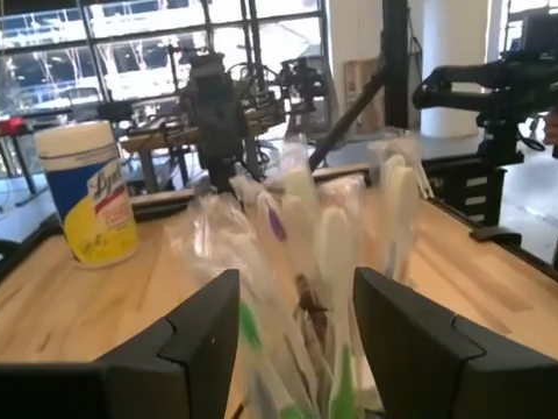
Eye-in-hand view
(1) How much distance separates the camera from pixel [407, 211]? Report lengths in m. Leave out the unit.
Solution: 0.22
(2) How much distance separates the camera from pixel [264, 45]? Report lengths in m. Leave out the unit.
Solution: 4.79
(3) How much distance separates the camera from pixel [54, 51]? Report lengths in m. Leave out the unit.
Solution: 4.29
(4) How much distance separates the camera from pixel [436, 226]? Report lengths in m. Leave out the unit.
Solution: 0.59
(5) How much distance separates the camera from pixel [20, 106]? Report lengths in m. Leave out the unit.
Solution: 4.40
